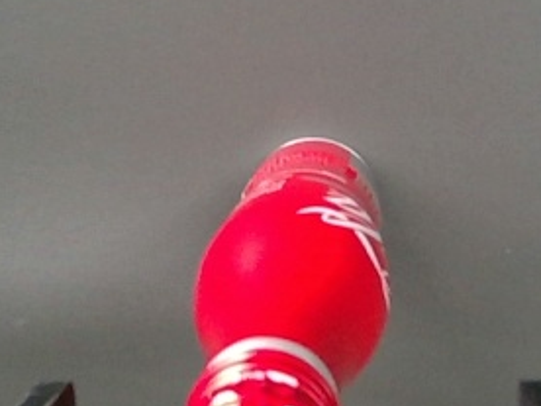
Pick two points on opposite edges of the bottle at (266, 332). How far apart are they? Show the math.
True size ≈ 4.5 cm
Edge pixels: (197, 323), (376, 348)
Apparent size = √((376 − 197)² + (348 − 323)²) = 181 px
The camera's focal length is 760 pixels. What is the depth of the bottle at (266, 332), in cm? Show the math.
Distance from the camera = focal length × true size / apparent size = 760 × 4.5 / 181 = 18.9 cm
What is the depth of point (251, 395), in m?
0.142
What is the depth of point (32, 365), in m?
0.323
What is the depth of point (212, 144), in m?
0.304
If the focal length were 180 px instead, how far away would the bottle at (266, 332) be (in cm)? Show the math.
Distance from the camera = focal length × true size / apparent size = 180 × 4.5 / 181 = 4.5 cm
